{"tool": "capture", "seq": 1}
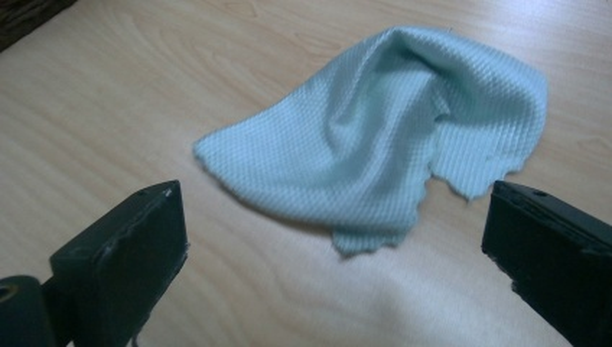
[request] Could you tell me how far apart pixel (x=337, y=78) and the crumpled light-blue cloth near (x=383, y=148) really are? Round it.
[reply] 0.06 metres.
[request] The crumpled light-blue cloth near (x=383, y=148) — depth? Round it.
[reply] 0.16 metres.
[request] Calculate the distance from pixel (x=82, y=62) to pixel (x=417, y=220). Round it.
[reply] 0.25 metres.
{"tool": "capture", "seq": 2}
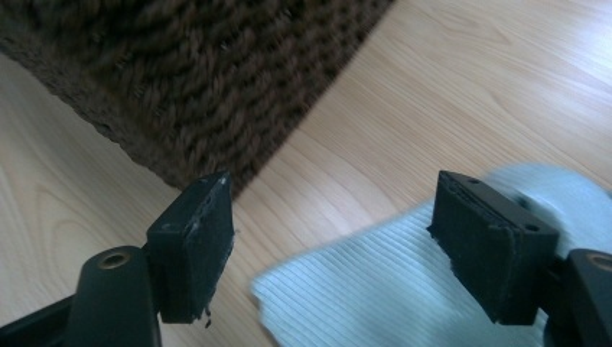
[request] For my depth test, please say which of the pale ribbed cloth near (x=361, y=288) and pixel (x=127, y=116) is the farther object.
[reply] The pale ribbed cloth near (x=361, y=288).
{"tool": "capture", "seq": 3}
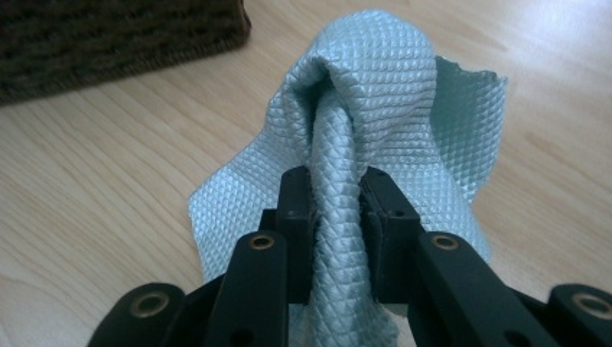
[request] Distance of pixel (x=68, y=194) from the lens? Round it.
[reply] 0.17 metres.
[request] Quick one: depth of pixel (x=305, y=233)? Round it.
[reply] 0.07 metres.
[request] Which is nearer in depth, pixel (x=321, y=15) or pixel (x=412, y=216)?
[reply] Pixel (x=412, y=216).
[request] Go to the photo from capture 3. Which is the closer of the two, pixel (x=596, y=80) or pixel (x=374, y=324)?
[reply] Pixel (x=374, y=324).
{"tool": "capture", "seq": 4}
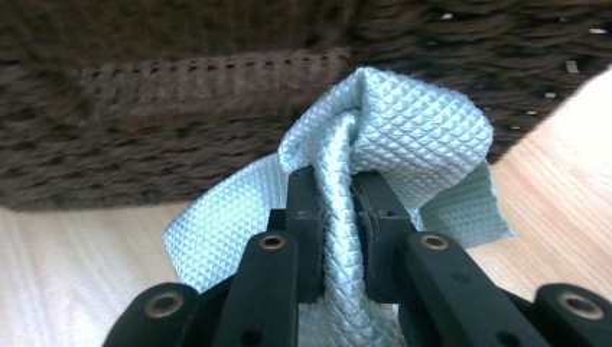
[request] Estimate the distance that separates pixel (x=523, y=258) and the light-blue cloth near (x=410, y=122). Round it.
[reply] 0.12 metres.
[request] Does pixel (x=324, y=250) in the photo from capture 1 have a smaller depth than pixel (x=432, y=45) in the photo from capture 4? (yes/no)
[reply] No.
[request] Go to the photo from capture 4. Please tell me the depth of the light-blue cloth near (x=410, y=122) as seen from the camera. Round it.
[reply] 0.08 metres.
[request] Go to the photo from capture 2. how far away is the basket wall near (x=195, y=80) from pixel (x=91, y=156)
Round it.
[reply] 0.12 metres.
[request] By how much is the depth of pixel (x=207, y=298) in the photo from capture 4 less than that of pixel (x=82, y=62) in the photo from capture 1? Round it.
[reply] 0.17 metres.
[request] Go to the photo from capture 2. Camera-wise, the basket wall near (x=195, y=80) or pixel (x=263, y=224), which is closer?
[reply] The basket wall near (x=195, y=80).
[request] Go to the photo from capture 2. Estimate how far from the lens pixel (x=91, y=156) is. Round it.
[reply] 0.19 metres.
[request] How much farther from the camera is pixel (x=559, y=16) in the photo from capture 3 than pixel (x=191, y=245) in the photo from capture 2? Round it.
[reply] 0.15 metres.
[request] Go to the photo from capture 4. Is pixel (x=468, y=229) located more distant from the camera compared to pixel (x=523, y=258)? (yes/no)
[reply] No.
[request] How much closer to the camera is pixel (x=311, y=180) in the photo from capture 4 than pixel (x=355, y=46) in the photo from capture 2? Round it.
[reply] 0.13 metres.
